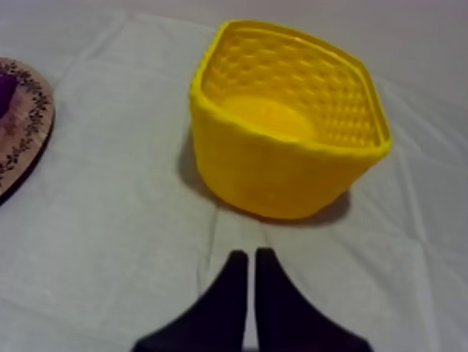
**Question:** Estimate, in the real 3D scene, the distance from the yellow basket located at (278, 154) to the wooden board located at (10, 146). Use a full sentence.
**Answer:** The yellow basket located at (278, 154) and the wooden board located at (10, 146) sit about 27.1 cm from each other.

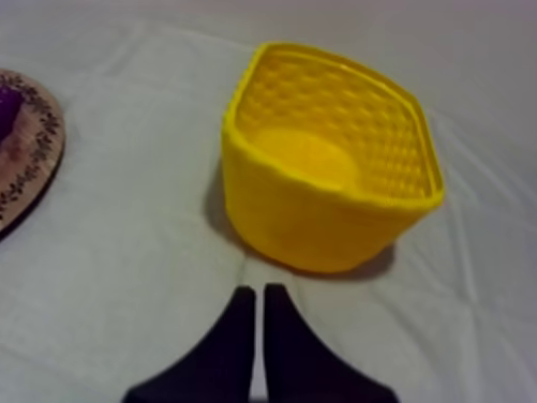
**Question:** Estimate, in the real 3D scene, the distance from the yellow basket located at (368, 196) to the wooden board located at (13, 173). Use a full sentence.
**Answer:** The yellow basket located at (368, 196) and the wooden board located at (13, 173) sit about 30.5 cm from each other.

